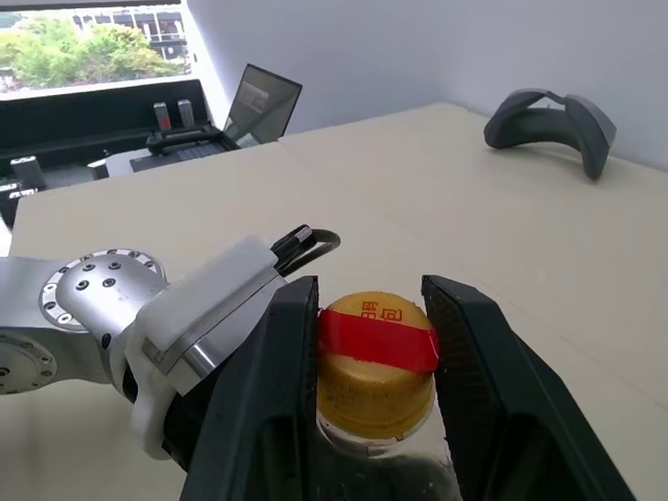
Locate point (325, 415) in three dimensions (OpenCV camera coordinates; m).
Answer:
(-0.001, 0.037, 0.090)

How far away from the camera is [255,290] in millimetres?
134

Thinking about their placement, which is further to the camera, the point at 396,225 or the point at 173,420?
the point at 396,225

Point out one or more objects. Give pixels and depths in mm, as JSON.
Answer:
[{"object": "yellow cap", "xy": [377, 361], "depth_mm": 81}]

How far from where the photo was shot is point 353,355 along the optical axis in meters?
0.082

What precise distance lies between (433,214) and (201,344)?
41.4 cm

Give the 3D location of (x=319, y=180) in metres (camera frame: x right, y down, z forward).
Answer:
(-0.014, -0.102, 0.594)

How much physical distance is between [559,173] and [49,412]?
633mm

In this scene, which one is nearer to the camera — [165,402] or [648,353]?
[165,402]

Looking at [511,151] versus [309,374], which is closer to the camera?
[309,374]

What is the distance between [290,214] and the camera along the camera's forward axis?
1.672 feet

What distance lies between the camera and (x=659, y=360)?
0.301m

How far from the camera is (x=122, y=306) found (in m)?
0.187

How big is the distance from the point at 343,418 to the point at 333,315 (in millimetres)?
21

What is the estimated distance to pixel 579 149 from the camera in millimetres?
603

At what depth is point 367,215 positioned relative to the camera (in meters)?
0.499

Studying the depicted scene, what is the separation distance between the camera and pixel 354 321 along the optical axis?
3.36 inches

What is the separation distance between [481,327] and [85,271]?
0.199m
